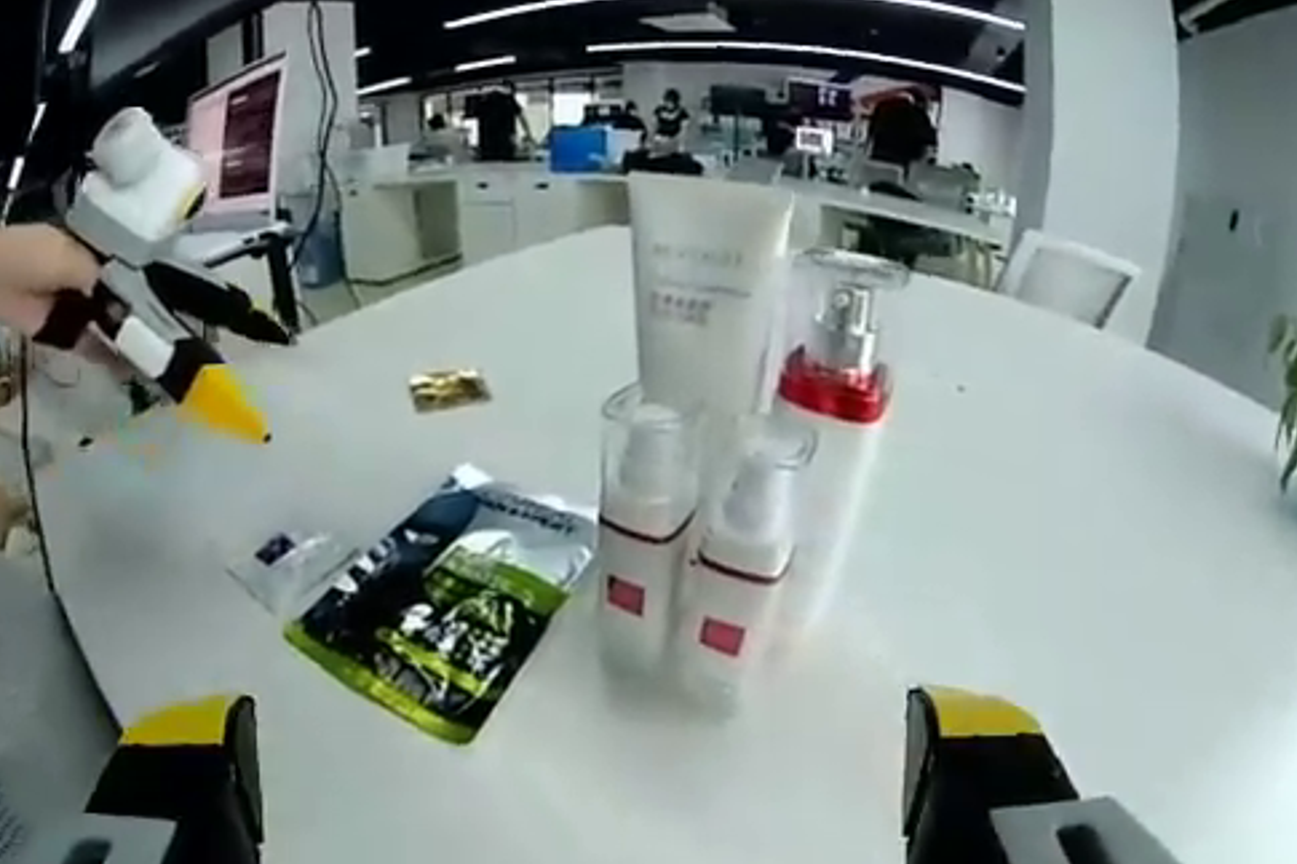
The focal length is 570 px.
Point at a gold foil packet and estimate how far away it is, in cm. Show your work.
Position in the image: (442, 389)
Edges: (410, 395), (484, 383)
Span in pixels = √((484 − 410)² + (395 − 383)²) = 75 px
Physical span ≈ 6.5 cm
Depth = focal length × physical span / span in pixels = 570 × 6.5 / 75 = 49.4 cm
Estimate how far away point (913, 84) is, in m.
4.042
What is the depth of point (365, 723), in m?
0.204
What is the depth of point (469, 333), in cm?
59.9
